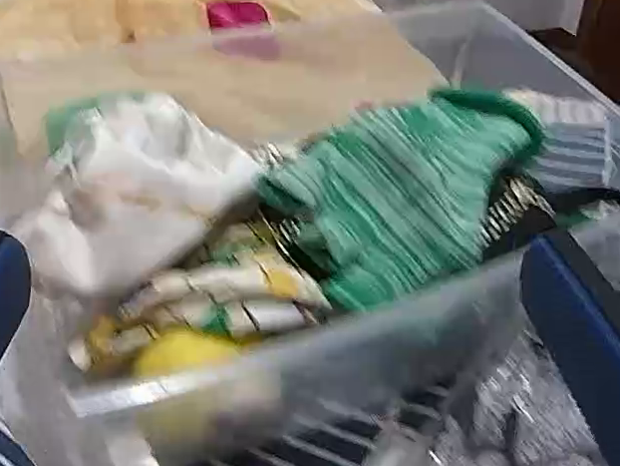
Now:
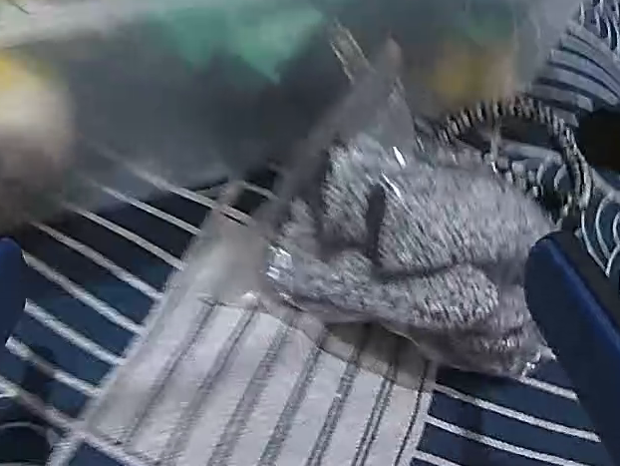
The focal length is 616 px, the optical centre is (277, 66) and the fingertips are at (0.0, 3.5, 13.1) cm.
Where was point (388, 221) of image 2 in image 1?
[520, 433]
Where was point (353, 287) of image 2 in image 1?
out of view
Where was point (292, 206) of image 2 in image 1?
[446, 421]
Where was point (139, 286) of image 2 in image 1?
out of view
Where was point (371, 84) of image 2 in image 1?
[504, 334]
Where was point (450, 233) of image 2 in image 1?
[564, 435]
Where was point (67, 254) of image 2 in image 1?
out of view
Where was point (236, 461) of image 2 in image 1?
out of view
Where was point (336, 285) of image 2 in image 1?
out of view
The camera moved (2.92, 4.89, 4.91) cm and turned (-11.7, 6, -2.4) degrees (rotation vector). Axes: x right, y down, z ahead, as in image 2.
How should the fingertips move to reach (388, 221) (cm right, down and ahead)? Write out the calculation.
In image 1: (520, 433)
Lens distortion: too large to triangulate
Depth ≈ 14.1 cm
Right of the camera ≈ 2.6 cm
Down from the camera ≈ 3.7 cm
From the fingertips = (right, down, depth) - fingertips = (2.6, 3.7, 14.1) - (0.0, 3.5, 13.1) = (2.6, 0.2, 1.0) cm
Is that point where the fingertips would close? maybe
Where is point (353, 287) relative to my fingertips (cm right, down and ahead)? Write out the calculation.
In image 1: out of view, so can't triangulate
Depth ≈ 14.4 cm
Right of the camera ≈ 1.9 cm
Down from the camera ≈ 5.5 cm
From the fingertips = (right, down, depth) - fingertips = (1.9, 5.5, 14.4) - (0.0, 3.5, 13.1) = (1.9, 2.0, 1.3) cm
Is that point where the fingertips would close? no
